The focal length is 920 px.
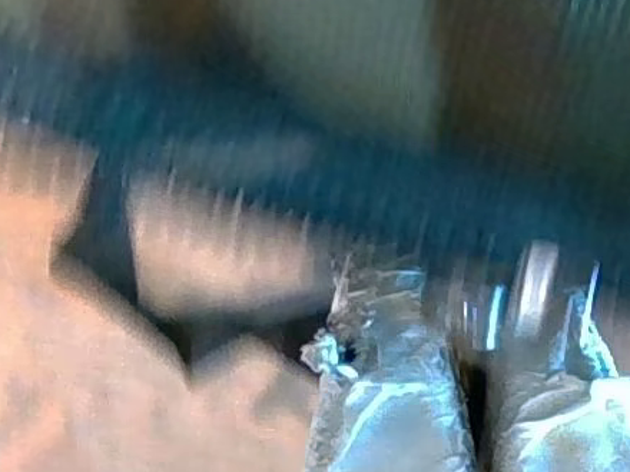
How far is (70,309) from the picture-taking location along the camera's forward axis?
1.048 ft

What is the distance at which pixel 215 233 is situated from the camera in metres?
0.30

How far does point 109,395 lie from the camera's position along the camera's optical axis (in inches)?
13.11

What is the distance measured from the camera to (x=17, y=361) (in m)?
0.34

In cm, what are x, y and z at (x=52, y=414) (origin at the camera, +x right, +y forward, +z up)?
(-9.6, 34.5, -6.6)

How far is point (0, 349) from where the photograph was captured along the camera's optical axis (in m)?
0.34

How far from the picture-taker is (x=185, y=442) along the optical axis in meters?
0.33

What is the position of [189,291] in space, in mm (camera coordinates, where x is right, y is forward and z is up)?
(-40, 300, -18)

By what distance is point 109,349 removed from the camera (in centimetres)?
32.3

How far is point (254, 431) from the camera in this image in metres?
0.32

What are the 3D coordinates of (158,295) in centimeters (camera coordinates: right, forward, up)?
(-5.0, 30.5, -2.0)

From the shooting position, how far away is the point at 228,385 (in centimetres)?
31.4
